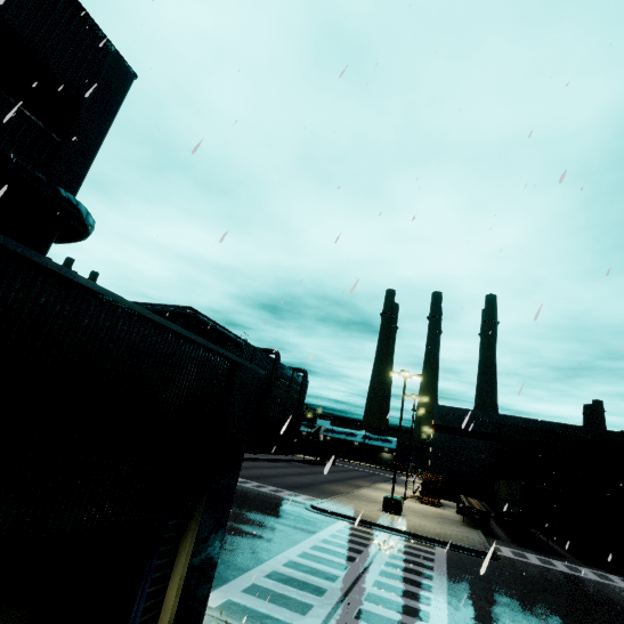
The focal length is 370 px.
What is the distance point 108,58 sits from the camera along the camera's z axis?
12588 millimetres

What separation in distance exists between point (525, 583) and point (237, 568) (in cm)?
1307

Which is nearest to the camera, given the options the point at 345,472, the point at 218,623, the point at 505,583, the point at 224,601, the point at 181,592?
the point at 181,592

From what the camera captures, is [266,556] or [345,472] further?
[345,472]

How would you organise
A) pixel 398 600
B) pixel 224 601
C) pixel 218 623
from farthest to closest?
pixel 398 600 → pixel 224 601 → pixel 218 623

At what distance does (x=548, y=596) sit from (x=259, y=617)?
43.0 feet

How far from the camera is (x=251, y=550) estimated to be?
1335cm

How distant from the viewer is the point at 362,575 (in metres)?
12.9

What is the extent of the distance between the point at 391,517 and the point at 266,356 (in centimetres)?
3754

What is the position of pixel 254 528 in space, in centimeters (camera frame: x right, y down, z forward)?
(-249, 963, 1625)

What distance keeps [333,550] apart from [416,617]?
5.49 meters

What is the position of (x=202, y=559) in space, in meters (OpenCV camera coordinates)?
(-1.73, 3.97, 5.90)

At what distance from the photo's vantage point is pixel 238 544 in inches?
540

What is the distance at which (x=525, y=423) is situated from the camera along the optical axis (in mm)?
42861

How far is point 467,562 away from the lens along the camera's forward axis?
57.0ft

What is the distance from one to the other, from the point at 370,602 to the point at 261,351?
47748 mm

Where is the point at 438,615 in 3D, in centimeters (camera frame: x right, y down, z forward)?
(377, 906, 1077)

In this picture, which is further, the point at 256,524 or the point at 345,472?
the point at 345,472

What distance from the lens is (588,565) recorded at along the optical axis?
2232 centimetres

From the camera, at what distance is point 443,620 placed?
10519 mm

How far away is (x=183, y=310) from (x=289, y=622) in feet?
114

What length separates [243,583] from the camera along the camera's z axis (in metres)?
10.5

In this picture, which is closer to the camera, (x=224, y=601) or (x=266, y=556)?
(x=224, y=601)
